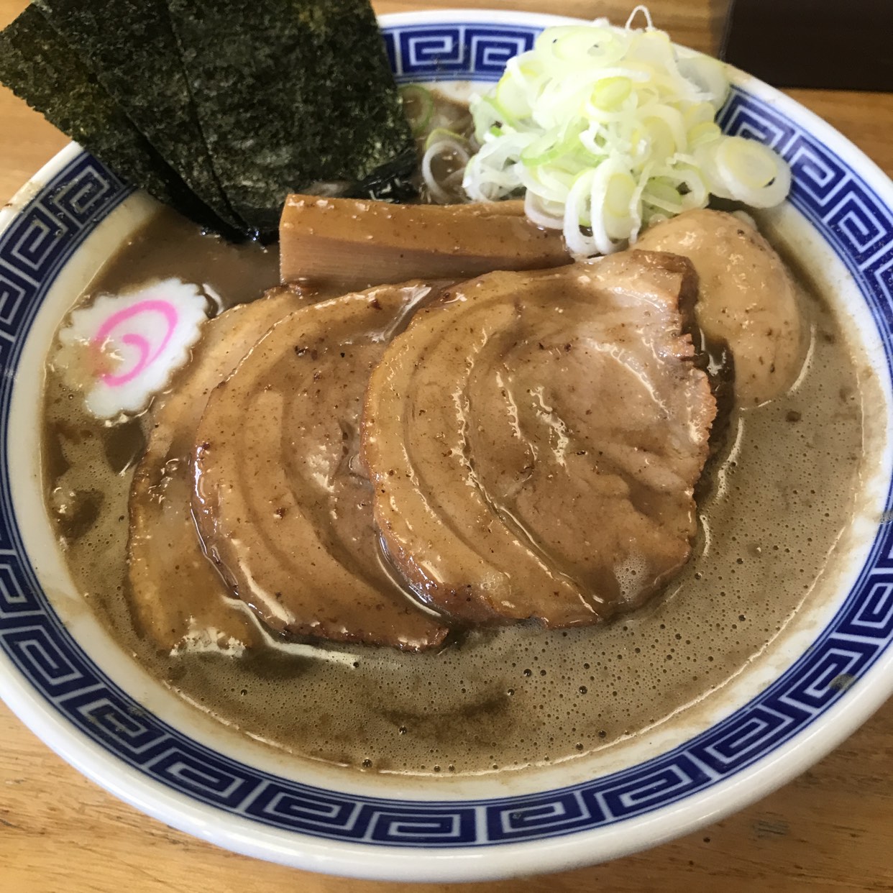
Can you tell if the chopped green onion at x=612, y=136 is more than 43 centimeters away from the camera? Answer yes or no. No.
Can you tell if the pink swirl on fish cake is more than 20 centimeters away from the camera? Answer yes or no. Yes.
Can you tell if the sliced chashu pork at x=541, y=441 is more than 50 centimeters away from the camera? Answer yes or no. No.
